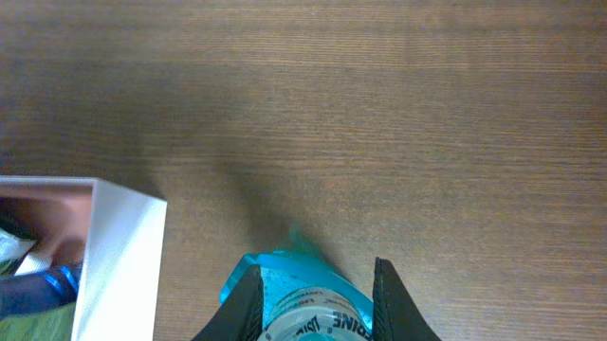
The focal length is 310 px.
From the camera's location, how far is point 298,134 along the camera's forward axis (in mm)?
271

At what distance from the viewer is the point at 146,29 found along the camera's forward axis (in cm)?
29.3

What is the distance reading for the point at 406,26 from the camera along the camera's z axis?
11.84 inches

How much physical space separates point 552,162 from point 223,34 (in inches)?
12.74

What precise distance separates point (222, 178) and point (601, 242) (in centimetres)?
32.3

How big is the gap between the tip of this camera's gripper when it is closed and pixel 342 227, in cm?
16.3

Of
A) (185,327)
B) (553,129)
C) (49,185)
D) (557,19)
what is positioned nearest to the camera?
(49,185)

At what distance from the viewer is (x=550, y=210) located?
0.261 metres

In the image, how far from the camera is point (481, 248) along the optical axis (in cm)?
25.2

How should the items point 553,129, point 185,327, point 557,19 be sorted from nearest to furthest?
1. point 185,327
2. point 553,129
3. point 557,19

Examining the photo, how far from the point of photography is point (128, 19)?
295 mm

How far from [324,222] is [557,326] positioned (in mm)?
198

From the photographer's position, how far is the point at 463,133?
27.6 centimetres

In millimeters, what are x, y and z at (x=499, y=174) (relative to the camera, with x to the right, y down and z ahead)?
(174, 5, 267)

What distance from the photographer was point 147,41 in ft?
0.951

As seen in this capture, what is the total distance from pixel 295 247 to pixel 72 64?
263 mm

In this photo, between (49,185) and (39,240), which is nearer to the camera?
(49,185)

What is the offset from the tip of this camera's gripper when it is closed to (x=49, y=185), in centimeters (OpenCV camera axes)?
(-14.1, -2.6, 7.7)

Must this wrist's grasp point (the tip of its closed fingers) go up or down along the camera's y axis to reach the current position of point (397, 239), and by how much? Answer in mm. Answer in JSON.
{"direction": "down", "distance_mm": 22}

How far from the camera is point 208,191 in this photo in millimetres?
257

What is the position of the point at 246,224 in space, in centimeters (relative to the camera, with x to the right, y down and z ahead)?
(-4.5, 4.5, 25.2)

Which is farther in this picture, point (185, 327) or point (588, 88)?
point (588, 88)

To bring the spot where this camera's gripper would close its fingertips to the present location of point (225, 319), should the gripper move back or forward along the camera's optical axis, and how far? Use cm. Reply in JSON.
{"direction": "back", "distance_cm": 3.2}

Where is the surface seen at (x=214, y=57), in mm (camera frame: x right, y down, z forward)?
(-81, -105, 288)

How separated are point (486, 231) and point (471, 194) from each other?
1.27 inches

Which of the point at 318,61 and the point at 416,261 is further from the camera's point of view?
the point at 318,61

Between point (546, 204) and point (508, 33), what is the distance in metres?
0.169
